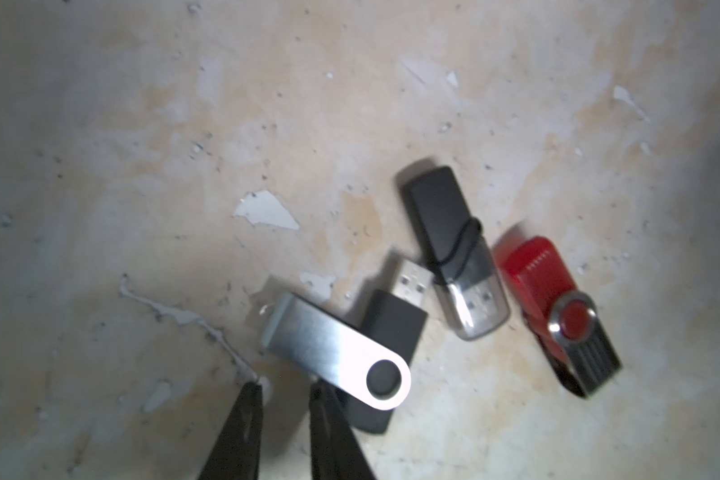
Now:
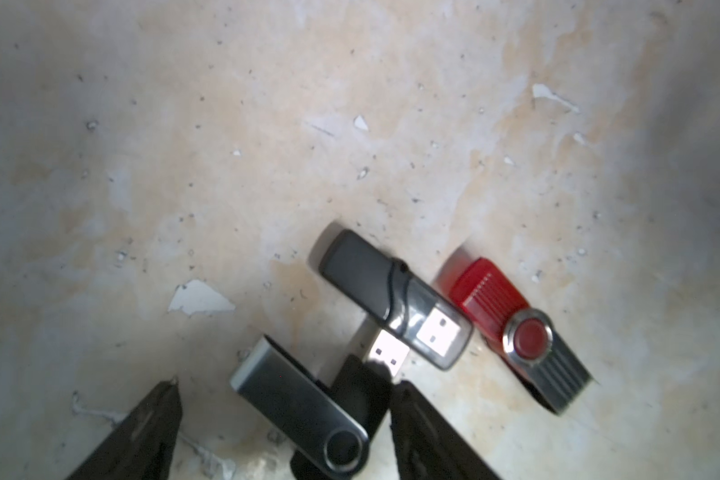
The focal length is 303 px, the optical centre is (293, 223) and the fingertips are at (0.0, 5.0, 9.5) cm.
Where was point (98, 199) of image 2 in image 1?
[186, 85]
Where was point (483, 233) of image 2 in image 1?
[543, 215]
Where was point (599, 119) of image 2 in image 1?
[666, 135]
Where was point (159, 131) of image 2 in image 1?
[259, 32]
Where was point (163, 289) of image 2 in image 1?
[232, 192]
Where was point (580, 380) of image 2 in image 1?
[611, 368]
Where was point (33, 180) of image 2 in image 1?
[124, 48]
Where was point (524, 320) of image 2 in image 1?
[572, 300]
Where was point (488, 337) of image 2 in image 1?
[531, 314]
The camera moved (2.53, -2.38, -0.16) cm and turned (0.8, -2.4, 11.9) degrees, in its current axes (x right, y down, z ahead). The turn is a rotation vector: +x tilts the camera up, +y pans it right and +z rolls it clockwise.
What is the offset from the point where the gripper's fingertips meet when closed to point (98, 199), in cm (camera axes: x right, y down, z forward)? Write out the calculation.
Match in image 1: (186, 85)
Lens distortion: small
With the camera's turn undone = (186, 85) rotated by (-0.8, 2.4, -11.9) degrees = (176, 115)
Disparity in y = 115 - 199 = -84 px
Pixels from centre = 115 - 223 = -108 px
Depth = (focal length × move down - pixels from centre × move ahead) / disparity = (303 × (-2.38) - (-108) × (-0.16)) / (-84) = (-721.14 - 17.28) / (-84) = -738.42 / (-84) = 8.8 cm
Right of the camera = (x - centre x) × depth / focal length = (98 - 293) × 8.8 / 303 = -5.7 cm
Down from the camera = (y - centre y) × depth / focal length = (199 - 223) × 8.8 / 303 = -0.7 cm
Offset = (right, down, depth) - fingertips = (-5.7, -0.7, 8.8) - (0.0, 5.0, 9.5) = (-5.7, -5.7, -0.7) cm
Is that point where the fingertips would close? no
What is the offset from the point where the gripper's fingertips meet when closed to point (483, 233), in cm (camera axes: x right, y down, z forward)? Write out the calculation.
Match in image 1: (543, 215)
Lens distortion: small
With the camera's turn undone = (543, 215) rotated by (-0.8, 2.4, -11.9) degrees = (558, 164)
Disparity in x = 558 - 483 = 75 px
Pixels from centre = 558 - 293 = 265 px
Depth = (focal length × move right - pixels from centre × move ahead) / disparity = (303 × 2.53 - 265 × (-0.16)) / 75 = (766.59 - (-42.4)) / 75 = 808.99 / 75 = 10.8 cm
Right of the camera = (x - centre x) × depth / focal length = (483 - 293) × 10.8 / 303 = 6.8 cm
Down from the camera = (y - centre y) × depth / focal length = (233 - 223) × 10.8 / 303 = 0.4 cm
Offset = (right, down, depth) - fingertips = (6.8, 0.4, 10.8) - (0.0, 5.0, 9.5) = (6.8, -4.6, 1.3) cm
Is that point where the fingertips would close? no
